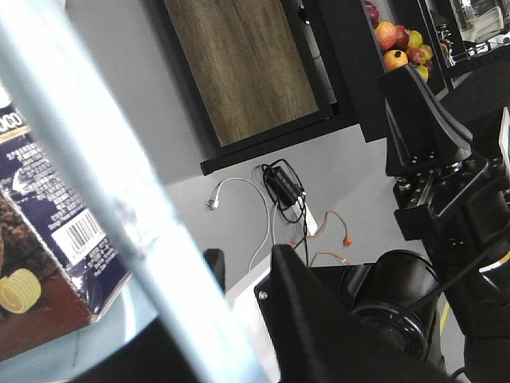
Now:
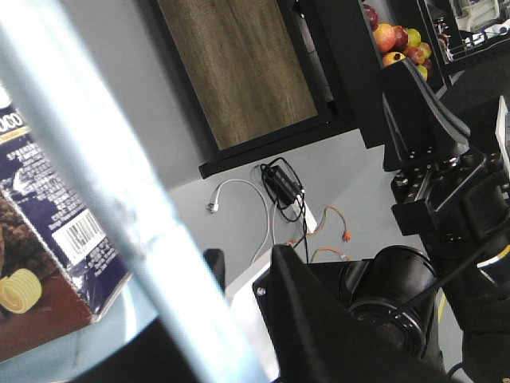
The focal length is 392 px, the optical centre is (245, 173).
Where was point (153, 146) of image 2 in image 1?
[155, 140]
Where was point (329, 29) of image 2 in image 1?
[330, 24]
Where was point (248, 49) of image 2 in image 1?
[251, 46]
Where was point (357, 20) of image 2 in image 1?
[358, 16]
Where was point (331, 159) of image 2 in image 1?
[333, 163]
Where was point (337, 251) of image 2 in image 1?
[338, 256]
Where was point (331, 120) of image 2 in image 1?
[332, 116]
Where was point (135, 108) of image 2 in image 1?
[139, 102]
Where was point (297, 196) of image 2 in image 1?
[298, 198]
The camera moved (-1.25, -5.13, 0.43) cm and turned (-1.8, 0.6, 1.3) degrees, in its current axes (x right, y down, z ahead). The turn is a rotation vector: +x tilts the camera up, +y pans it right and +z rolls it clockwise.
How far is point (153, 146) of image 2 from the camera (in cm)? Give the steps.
Same point in image 1: (155, 140)
Lens distortion: small
With the camera's turn undone = (155, 140) rotated by (1.8, -0.6, -1.3) degrees = (150, 130)
Disparity in y = 130 − 146 = -16 px
Pixels from centre = 130 − 173 = -43 px
Depth = (focal length × move down − pixels from centre × move ahead) ÷ disparity = (392 × (-5.13) − (-43) × 0.43) ÷ (-16) = (-2010.96 − (-18.49)) ÷ (-16) = -1992.47 ÷ (-16) = 124.5 cm
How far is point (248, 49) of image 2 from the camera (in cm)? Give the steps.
Same point in image 1: (251, 46)
Lens distortion: small
With the camera's turn undone = (251, 46) rotated by (1.8, -0.6, -1.3) degrees = (244, 32)
Disparity in y = 32 − 49 = -17 px
Pixels from centre = 32 − 173 = -141 px
Depth = (focal length × move down − pixels from centre × move ahead) ÷ disparity = (392 × (-5.13) − (-141) × 0.43) ÷ (-17) = (-2010.96 − (-60.63)) ÷ (-17) = -1950.33 ÷ (-17) = 114.7 cm
